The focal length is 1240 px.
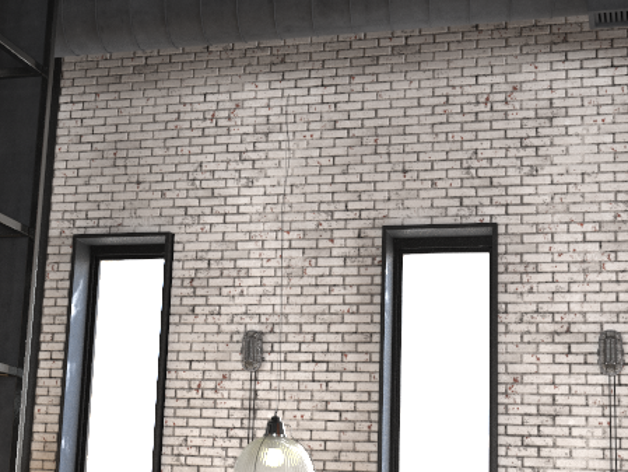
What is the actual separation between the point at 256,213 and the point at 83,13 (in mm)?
2052

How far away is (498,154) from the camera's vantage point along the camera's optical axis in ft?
29.0

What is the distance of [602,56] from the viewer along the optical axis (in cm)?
882

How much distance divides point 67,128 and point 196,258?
158 centimetres

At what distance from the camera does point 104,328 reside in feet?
31.6

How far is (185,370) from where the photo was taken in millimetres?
9069

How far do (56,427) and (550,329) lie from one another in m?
3.68

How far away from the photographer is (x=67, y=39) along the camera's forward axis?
817cm

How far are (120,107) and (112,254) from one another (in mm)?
1160

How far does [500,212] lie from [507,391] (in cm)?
124

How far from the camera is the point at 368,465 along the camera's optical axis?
28.1ft

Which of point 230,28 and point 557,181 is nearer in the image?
point 230,28

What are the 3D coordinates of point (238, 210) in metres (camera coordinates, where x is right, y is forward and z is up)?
(-0.57, 9.26, 0.19)

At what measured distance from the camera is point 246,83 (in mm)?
9454

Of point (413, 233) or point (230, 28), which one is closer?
point (230, 28)

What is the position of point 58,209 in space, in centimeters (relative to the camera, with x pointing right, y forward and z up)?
(-201, 963, 21)

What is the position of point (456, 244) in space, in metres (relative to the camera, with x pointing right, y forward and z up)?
(1.02, 9.00, -0.06)

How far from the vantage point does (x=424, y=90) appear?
29.8ft

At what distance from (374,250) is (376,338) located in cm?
64

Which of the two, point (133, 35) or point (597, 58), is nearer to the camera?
point (133, 35)

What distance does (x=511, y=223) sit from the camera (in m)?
8.71
